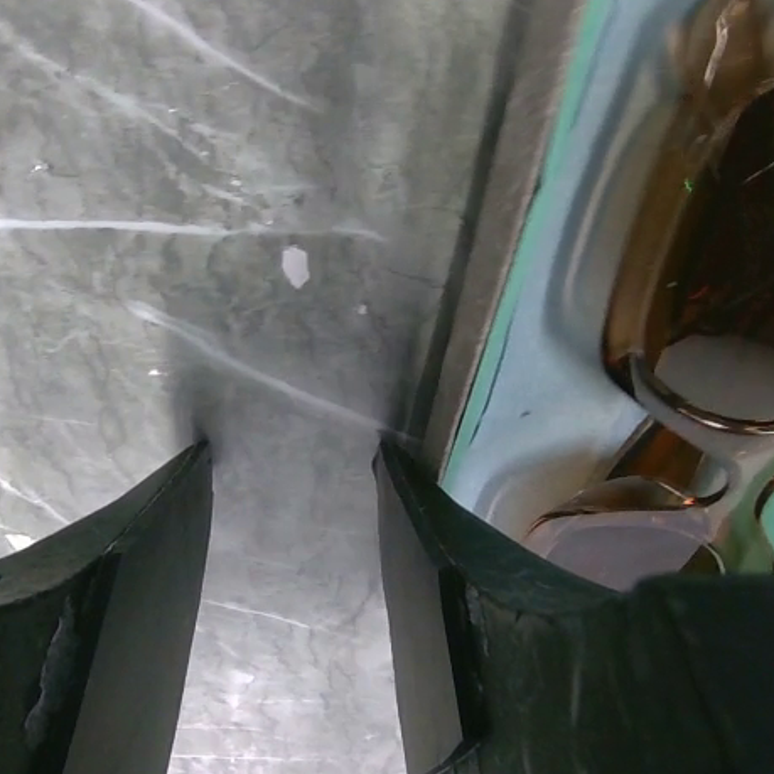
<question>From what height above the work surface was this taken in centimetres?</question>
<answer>11.0</answer>
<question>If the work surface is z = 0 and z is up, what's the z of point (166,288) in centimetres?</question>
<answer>0.0</answer>
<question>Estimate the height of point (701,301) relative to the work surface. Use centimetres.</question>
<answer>2.5</answer>
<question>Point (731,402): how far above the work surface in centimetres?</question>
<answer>3.0</answer>
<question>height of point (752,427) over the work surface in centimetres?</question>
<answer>3.1</answer>
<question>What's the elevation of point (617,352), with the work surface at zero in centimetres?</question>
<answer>2.2</answer>
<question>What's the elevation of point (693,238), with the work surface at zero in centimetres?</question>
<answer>2.1</answer>
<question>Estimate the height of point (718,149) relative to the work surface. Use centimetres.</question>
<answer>1.7</answer>
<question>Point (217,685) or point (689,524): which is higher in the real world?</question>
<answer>point (689,524)</answer>
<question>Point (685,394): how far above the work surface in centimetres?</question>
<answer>2.8</answer>
